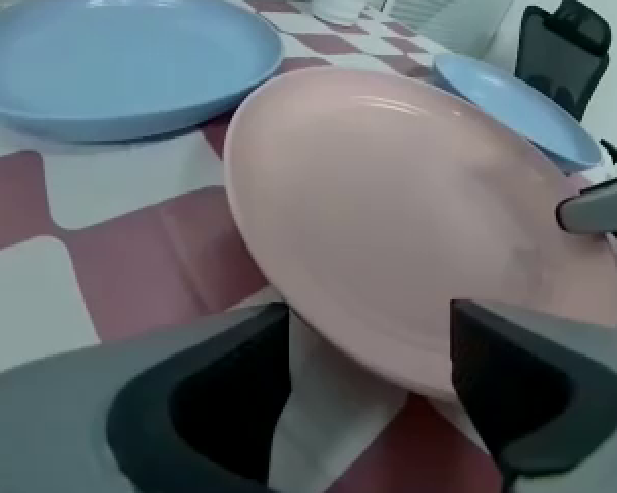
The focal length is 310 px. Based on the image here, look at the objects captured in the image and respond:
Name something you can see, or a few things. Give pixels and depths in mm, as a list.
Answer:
- pink plate (412, 218): 183 mm

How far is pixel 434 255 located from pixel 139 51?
0.896 feet

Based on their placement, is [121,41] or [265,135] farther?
[121,41]

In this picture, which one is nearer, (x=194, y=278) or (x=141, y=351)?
(x=141, y=351)

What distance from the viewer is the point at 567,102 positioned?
97.6cm

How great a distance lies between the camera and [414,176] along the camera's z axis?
0.668 ft

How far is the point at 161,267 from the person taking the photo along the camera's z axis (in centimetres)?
13.6

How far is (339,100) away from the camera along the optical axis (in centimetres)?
21.1

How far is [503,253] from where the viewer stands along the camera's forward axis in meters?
0.178

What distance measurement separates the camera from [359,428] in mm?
116

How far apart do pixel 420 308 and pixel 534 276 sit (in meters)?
0.087

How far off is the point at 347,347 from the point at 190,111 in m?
0.145

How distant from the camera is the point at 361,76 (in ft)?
0.709

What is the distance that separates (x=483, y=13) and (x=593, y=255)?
1.383 m

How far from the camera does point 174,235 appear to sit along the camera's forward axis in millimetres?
146

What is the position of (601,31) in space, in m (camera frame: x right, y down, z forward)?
(1.268, -0.859, 0.726)

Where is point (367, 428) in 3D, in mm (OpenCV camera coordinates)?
(20, 71, 116)

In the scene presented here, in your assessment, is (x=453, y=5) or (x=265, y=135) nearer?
(x=265, y=135)
